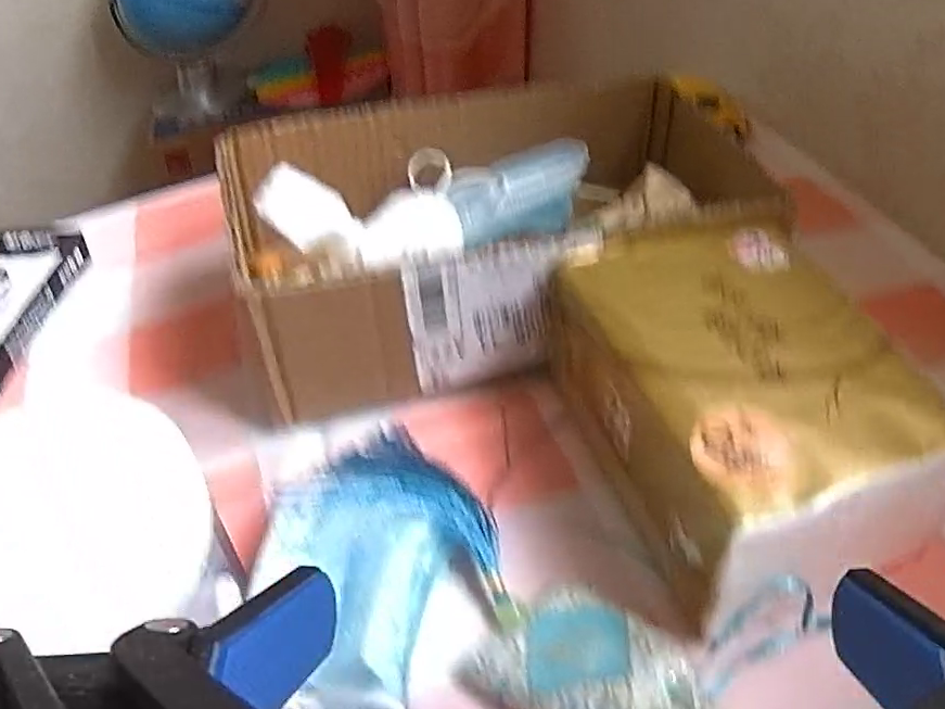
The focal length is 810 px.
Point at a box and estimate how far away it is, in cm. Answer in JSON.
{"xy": [765, 437], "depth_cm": 22.6}
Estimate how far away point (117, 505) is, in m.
0.187
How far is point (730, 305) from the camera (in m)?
0.270
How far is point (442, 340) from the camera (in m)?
0.296
